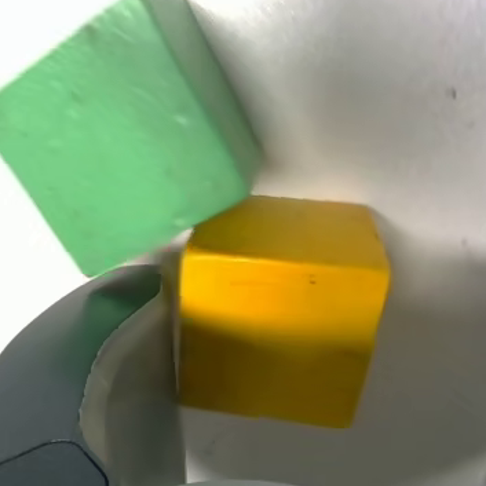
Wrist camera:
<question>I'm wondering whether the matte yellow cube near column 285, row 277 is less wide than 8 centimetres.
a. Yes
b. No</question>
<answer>a.</answer>
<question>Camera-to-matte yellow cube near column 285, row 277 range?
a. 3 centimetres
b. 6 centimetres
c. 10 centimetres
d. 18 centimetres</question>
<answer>c.</answer>
